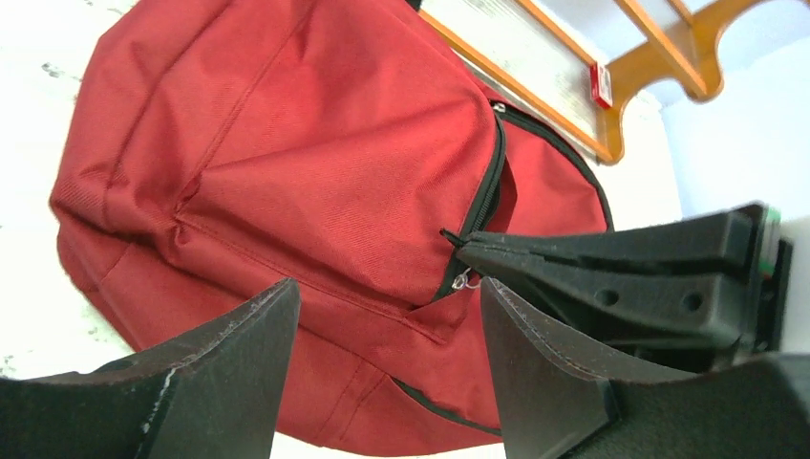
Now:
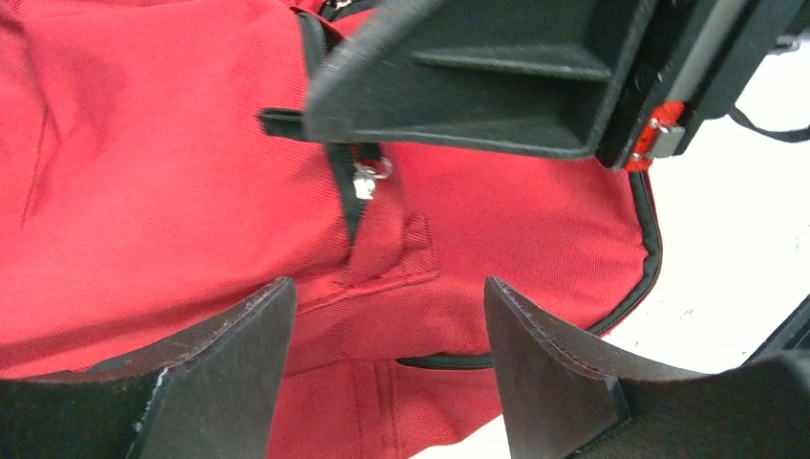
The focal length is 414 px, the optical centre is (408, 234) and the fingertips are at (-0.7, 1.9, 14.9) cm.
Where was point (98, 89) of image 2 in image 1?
[347, 57]
